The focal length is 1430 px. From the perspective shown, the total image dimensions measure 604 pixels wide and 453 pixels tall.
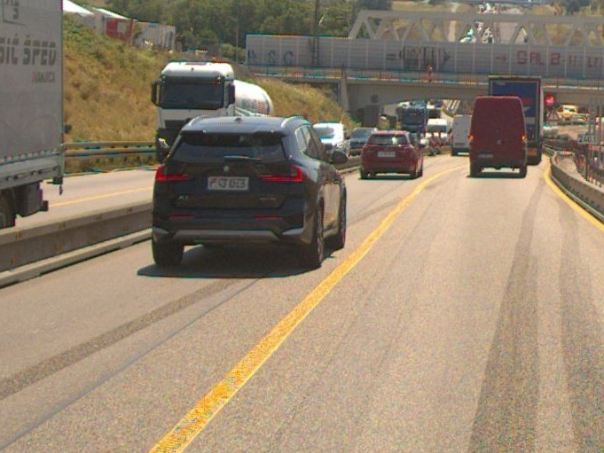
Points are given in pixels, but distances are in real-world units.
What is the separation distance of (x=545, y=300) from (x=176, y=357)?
4485 millimetres

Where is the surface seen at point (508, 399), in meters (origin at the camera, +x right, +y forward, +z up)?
(1.19, 8.26, -0.95)

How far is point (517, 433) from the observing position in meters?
7.43

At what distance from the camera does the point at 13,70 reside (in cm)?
1738

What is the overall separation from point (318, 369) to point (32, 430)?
2287mm

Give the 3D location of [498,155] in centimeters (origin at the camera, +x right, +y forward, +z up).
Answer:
(655, 4780, 226)

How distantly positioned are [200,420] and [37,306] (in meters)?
5.26

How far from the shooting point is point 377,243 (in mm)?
19673

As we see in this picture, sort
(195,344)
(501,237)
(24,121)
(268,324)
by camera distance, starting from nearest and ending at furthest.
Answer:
(195,344) → (268,324) → (24,121) → (501,237)

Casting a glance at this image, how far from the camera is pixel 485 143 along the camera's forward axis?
47.8m

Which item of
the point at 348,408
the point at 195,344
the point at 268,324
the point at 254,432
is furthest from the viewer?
the point at 268,324

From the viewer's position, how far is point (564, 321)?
11822 mm

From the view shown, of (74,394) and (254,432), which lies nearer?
(254,432)

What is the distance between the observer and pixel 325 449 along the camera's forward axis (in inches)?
276

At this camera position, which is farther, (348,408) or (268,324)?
(268,324)

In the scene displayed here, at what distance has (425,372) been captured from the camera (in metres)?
9.20

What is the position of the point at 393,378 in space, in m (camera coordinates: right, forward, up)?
(0.57, 9.01, -0.90)

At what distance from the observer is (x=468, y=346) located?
10.4 meters

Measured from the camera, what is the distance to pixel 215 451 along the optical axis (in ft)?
23.1

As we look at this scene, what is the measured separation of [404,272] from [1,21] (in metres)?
5.38

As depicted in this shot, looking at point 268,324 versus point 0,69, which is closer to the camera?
point 268,324

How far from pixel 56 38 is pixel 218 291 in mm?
6228

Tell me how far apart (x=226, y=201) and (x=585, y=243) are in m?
6.76
